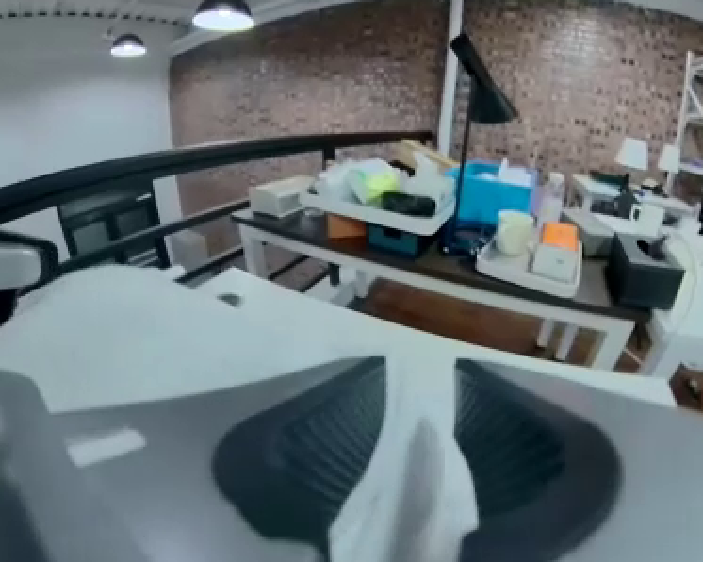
Input: The surface at (302, 125) is it farther from camera than the surface at (240, 110)?
Output: No
Input: distance from camera to the surface at (255, 108)? Round it.
Output: About 12 ft
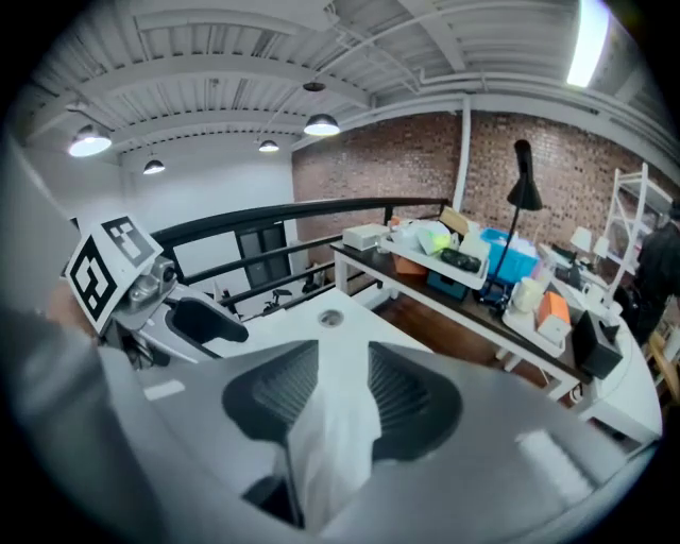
Input: The surface at (268, 135) is it farther from camera than the surface at (476, 316)?
Output: Yes
Input: distance from camera to the surface at (251, 199)? Round it.
Output: About 16 ft
